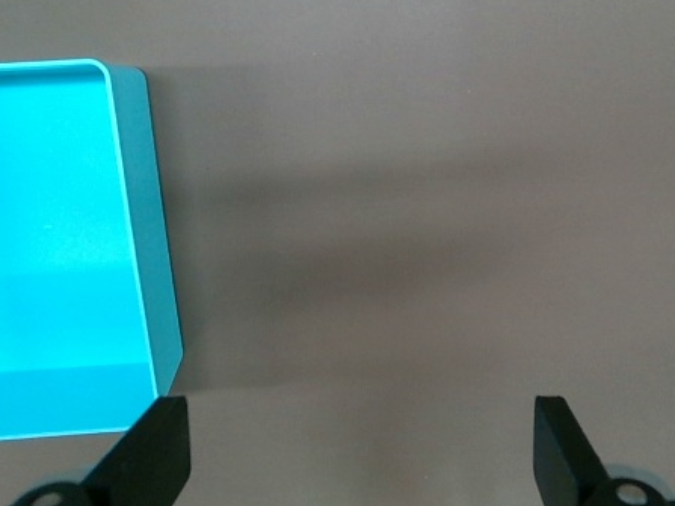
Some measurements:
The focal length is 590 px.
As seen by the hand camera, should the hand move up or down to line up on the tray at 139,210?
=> Up
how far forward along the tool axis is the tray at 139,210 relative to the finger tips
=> 33.9 centimeters
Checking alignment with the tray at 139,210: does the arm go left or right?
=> Left
